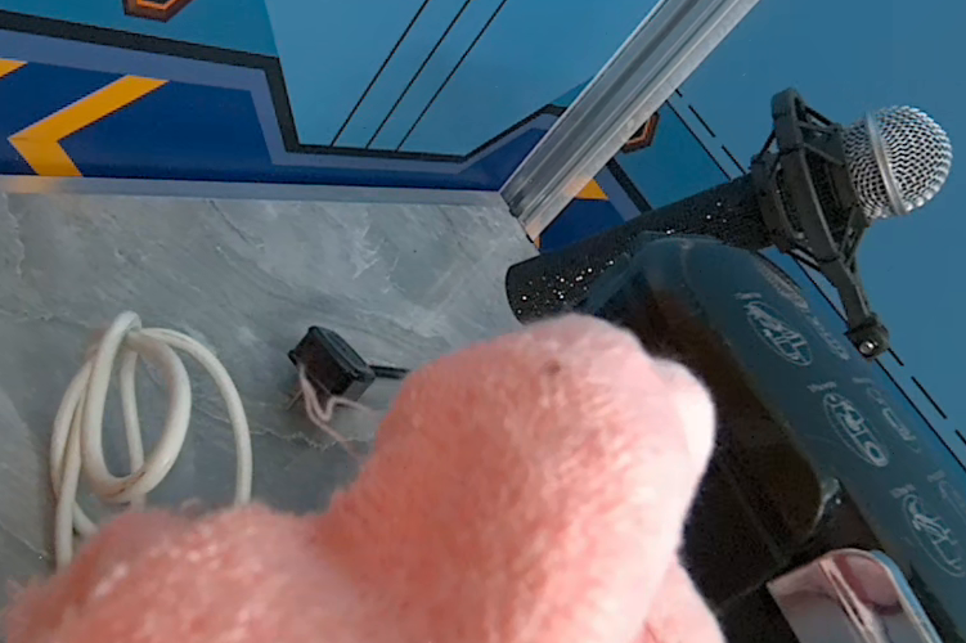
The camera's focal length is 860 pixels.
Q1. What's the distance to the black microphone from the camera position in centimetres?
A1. Looking through the camera, the black microphone is about 41.7 cm away.

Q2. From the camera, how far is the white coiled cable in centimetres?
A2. The distance between the lens and the white coiled cable is 37.7 cm.

